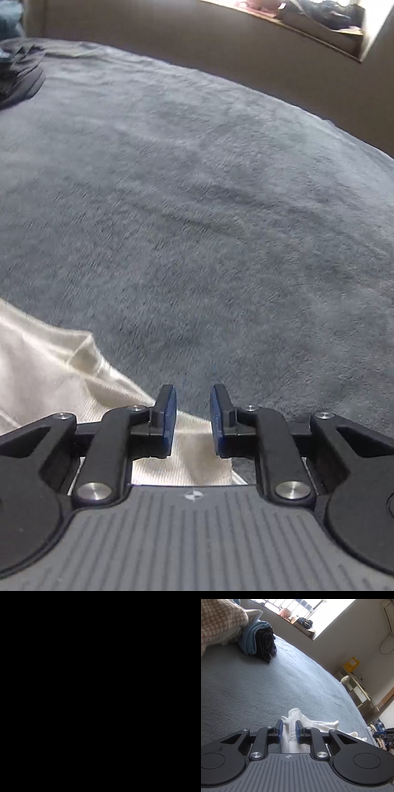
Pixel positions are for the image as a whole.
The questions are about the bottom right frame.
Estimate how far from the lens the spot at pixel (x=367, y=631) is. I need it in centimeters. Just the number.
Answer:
145.5
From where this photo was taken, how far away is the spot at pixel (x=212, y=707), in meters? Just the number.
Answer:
0.114
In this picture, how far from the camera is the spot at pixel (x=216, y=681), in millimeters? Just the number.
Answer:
144
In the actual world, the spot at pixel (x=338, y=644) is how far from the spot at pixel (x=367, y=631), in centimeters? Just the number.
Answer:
72.5
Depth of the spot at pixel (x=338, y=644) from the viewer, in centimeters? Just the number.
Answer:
155.9
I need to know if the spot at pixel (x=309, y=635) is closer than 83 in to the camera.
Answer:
yes
